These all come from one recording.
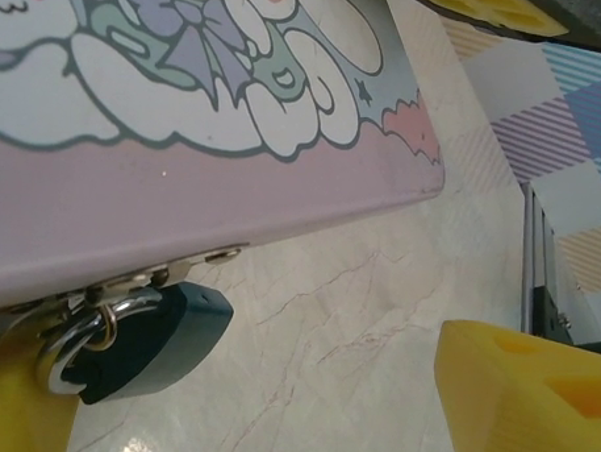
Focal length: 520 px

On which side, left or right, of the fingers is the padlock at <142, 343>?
Left.
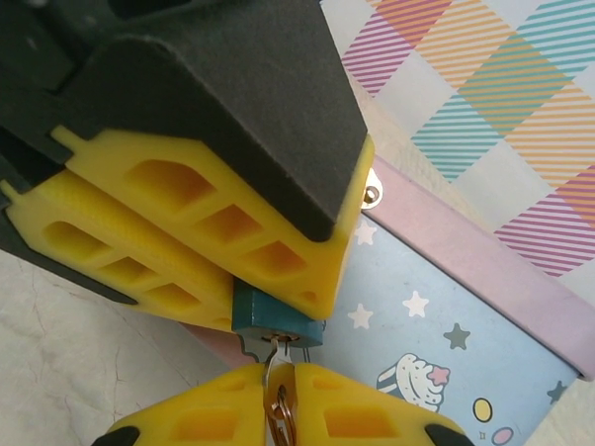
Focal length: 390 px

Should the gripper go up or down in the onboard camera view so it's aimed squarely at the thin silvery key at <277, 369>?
Up.
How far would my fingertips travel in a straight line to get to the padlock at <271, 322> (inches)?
Approx. 0.9 in.
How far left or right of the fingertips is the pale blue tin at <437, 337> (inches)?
Right by 1.6 in.
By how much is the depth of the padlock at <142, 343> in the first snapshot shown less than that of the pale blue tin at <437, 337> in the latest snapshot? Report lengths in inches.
0.9 in.
